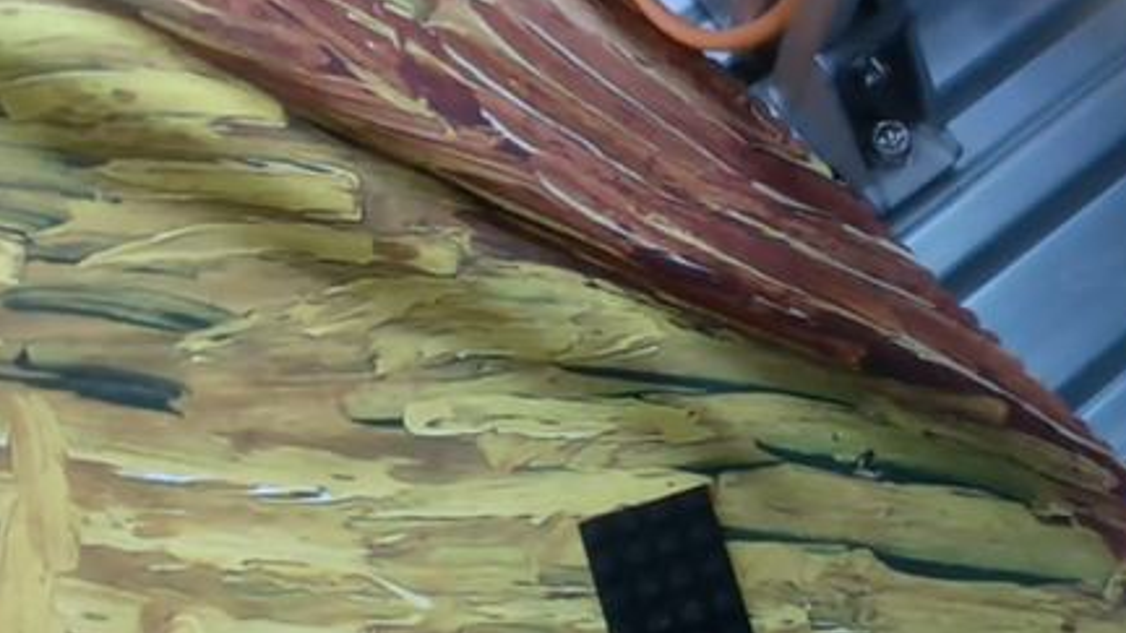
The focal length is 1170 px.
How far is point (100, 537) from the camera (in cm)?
26.1
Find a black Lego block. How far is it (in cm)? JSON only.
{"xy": [668, 590], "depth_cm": 26.0}
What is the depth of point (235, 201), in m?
0.268
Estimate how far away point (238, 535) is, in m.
0.263
